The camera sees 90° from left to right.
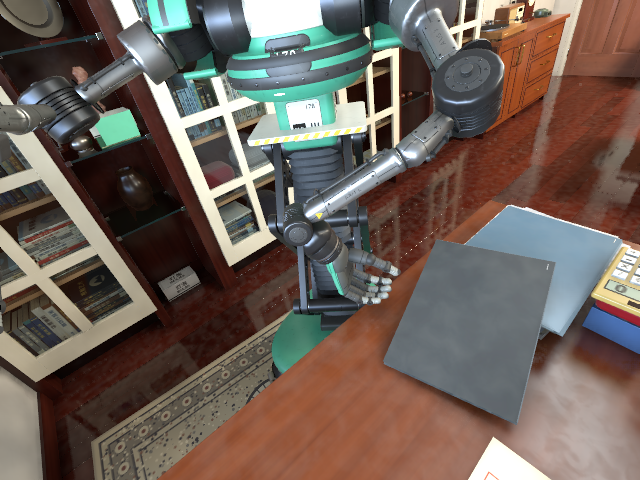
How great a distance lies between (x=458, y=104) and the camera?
0.439 metres

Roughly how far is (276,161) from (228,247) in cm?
101.0

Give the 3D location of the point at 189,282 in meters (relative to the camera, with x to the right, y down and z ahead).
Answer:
(-0.779, 0.254, 1.902)

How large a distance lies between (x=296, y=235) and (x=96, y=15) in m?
1.169

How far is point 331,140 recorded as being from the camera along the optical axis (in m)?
0.784

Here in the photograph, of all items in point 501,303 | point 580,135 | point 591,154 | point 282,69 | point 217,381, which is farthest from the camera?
point 580,135

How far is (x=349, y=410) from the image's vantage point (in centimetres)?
51.2

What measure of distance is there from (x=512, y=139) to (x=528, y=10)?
1.254 m

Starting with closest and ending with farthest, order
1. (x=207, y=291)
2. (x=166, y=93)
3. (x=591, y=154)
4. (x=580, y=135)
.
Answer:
(x=166, y=93) → (x=207, y=291) → (x=591, y=154) → (x=580, y=135)

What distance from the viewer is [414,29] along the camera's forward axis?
54.9cm

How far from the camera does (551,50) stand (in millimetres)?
3117

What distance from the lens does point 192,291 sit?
190.8cm

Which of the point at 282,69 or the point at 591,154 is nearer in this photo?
the point at 282,69

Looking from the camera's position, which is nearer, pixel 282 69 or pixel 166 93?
pixel 282 69

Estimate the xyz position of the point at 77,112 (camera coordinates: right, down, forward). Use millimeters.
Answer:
(-448, -236, 589)

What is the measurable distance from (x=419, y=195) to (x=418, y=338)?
1947 millimetres

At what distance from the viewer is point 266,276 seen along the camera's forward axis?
1.911 metres

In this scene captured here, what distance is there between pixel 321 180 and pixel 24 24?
115.5 centimetres

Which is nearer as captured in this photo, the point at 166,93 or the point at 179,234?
the point at 166,93

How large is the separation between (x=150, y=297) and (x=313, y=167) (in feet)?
3.942

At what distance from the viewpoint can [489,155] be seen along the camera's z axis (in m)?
2.682

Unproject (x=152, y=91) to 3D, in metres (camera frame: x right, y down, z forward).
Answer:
(-0.648, -0.575, 1.234)

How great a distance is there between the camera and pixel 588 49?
12.396 feet
